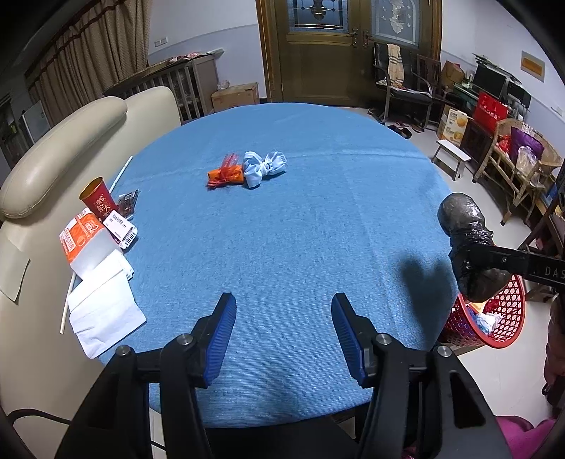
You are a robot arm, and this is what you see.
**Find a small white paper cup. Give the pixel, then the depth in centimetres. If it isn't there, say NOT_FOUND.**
NOT_FOUND

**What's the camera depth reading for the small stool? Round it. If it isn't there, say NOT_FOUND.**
Roughly 121 cm.

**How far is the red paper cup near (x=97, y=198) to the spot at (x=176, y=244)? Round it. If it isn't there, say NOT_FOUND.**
Roughly 23 cm.

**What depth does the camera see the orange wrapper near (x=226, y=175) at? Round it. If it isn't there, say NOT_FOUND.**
Roughly 37 cm.

